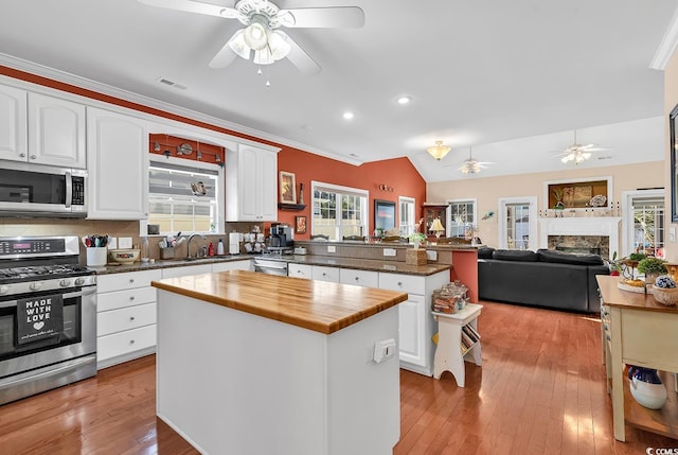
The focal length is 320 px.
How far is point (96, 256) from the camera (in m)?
3.100
